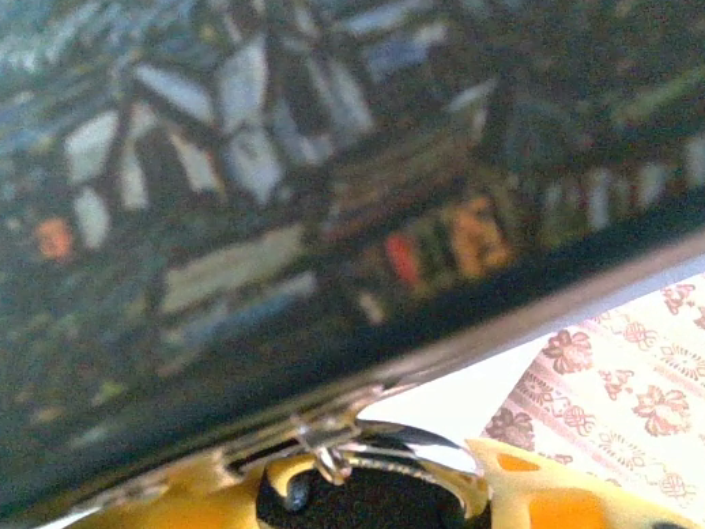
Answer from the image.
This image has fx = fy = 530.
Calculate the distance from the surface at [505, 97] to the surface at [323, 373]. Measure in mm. ~30 millimeters
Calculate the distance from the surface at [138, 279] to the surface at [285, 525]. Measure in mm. ~38 millimeters
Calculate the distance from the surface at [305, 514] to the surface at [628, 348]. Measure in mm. ~740 millimeters
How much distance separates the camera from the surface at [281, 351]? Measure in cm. Maybe 4.9 centimeters.
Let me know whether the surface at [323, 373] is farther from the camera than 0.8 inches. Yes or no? Yes.
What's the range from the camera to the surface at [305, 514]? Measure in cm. The surface at [305, 514] sits about 6.8 centimeters away.
